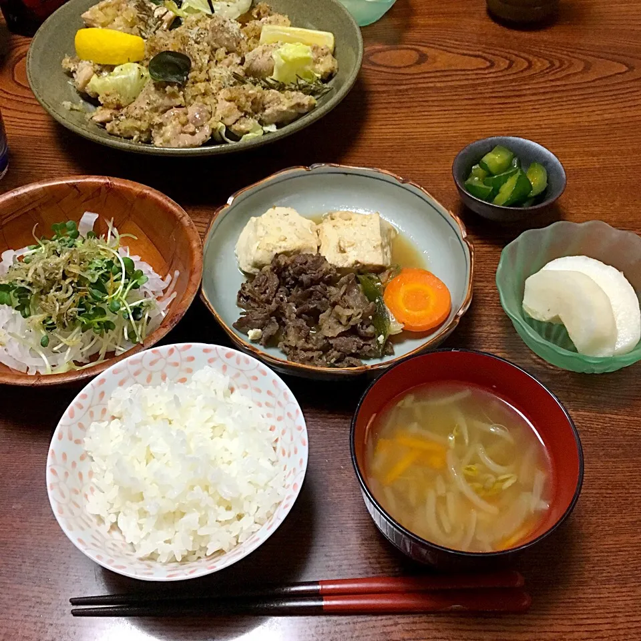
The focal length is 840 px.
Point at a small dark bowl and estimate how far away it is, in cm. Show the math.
Position in the image: (502, 387)
Edge pixels: (360, 401), (580, 485)
Span in the image = √((580 - 360)² + (485 - 401)²) = 235 px
True span ≈ 10.8 cm
Depth = focal length × true span / span in the image = 840 × 10.8 / 235 = 38.6 cm
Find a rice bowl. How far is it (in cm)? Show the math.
Position in the image: (91, 486)
Edge pixels: (59, 520), (299, 408)
Span in the image = √((299 - 59)² + (520 - 408)²) = 265 px
True span ≈ 12.0 cm
Depth = focal length × true span / span in the image = 840 × 12.0 / 265 = 38.0 cm
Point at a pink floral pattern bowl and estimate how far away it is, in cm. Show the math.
Position in the image: (155, 373)
Edge pixels: (57, 515), (285, 385)
Span in the image = √((285 - 57)² + (515 - 385)²) = 262 px
True span ≈ 12.2 cm
Depth = focal length × true span / span in the image = 840 × 12.2 / 262 = 39.1 cm
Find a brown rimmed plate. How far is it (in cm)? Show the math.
Position in the image: (316, 202)
Edge pixels: (204, 250), (471, 244)
Span in the image = √((471 - 204)² + (250 - 244)²) = 267 px
True span ≈ 16.6 cm
Depth = focal length × true span / span in the image = 840 × 16.6 / 267 = 52.2 cm
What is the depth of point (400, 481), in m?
0.386
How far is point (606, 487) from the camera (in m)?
0.414
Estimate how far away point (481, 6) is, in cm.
71.1
